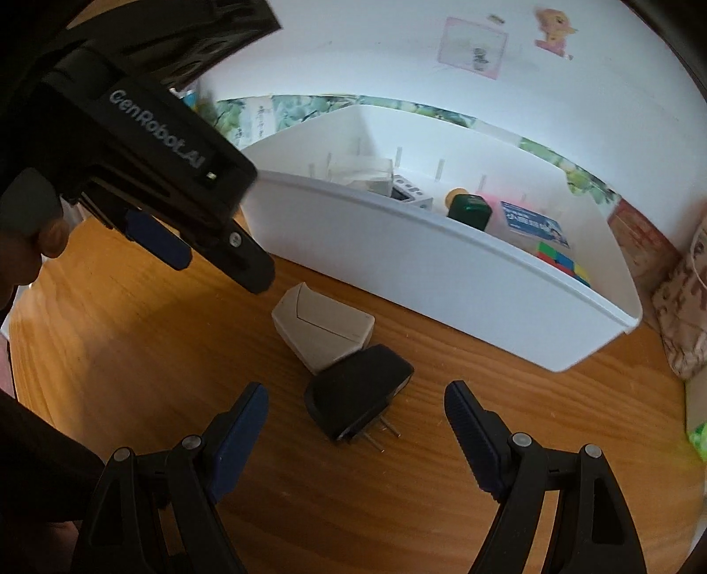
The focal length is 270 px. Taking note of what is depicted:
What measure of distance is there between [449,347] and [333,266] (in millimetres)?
98

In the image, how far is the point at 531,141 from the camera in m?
0.222

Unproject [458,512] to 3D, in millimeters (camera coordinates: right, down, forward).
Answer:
(56, 111, 114)

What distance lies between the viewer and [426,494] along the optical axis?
121 mm

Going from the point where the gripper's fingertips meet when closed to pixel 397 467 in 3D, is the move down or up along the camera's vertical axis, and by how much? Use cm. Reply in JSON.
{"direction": "down", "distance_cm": 4.8}

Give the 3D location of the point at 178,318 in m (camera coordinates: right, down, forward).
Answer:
(-0.138, 0.004, 0.178)

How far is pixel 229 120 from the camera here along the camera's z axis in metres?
0.364

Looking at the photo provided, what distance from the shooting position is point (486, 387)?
0.526 feet

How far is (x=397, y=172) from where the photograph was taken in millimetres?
323

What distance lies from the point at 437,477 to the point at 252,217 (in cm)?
21.4

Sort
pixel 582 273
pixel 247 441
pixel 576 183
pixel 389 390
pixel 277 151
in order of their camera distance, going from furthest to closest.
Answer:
1. pixel 576 183
2. pixel 277 151
3. pixel 582 273
4. pixel 389 390
5. pixel 247 441

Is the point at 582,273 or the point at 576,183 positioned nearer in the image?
the point at 582,273

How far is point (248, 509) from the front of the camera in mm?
110

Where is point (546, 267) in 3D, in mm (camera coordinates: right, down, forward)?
(92, -22, 109)

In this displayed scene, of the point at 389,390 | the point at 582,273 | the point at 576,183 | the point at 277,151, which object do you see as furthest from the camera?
the point at 576,183

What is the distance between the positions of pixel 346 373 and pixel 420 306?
0.074m

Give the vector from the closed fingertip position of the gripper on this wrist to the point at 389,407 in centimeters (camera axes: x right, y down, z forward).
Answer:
(1.7, 1.9, 2.2)

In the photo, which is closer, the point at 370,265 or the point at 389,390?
the point at 389,390

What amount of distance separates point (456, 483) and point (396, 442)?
0.143ft

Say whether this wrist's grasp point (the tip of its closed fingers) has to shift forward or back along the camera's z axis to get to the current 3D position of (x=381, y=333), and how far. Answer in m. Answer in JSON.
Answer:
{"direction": "forward", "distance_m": 0.052}

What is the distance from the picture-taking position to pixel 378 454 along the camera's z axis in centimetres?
13.5

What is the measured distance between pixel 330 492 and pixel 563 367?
0.177 metres

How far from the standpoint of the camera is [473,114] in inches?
9.25

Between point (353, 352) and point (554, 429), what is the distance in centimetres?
15.2

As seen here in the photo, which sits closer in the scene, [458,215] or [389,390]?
[389,390]

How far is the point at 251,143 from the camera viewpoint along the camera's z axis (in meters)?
0.390

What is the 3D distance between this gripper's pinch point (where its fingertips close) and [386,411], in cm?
2.9
